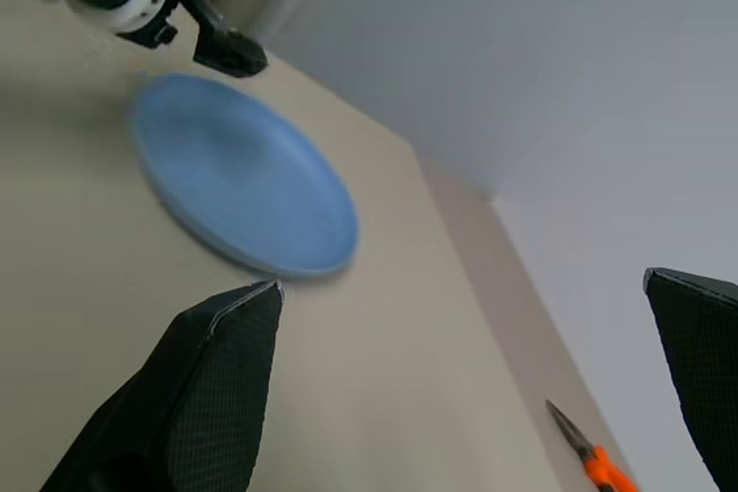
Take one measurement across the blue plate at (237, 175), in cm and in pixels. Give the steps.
Real size ≈ 18.9 cm
Edges: (136, 104), (351, 255)
Size in the image = √((351 - 136)² + (255 - 104)²) = 263 px
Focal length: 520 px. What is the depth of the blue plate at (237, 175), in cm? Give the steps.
Depth = focal length · real size / size in the image = 520 · 18.9 / 263 = 37.4 cm
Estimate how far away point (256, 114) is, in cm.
45.8
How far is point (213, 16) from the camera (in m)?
0.31
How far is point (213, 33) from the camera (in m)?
0.31
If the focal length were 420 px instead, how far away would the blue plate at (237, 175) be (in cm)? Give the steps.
Depth = focal length · real size / size in the image = 420 · 18.9 / 263 = 30.2 cm
